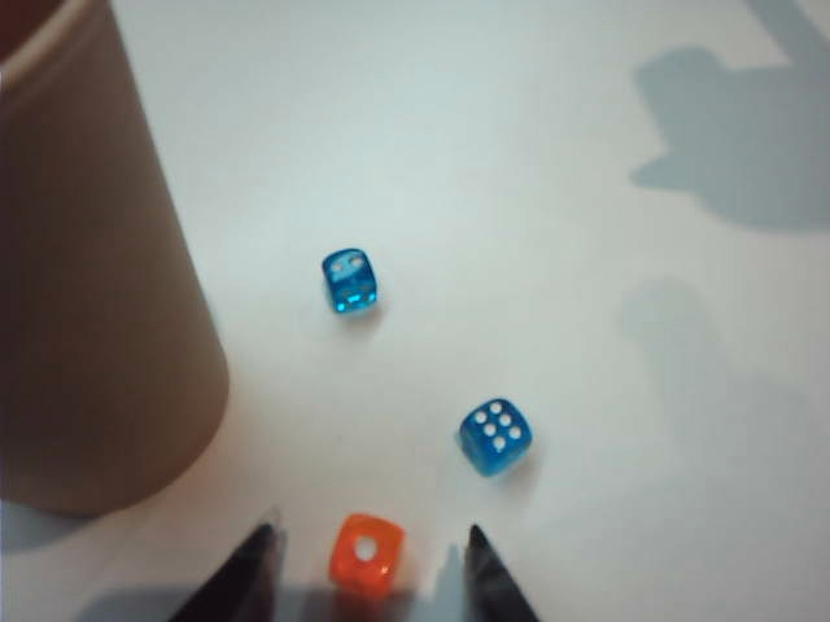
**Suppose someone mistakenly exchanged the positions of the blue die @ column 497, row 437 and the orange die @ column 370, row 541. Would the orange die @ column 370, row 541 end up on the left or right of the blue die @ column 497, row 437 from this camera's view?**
Right

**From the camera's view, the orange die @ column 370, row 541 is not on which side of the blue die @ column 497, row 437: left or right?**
Right

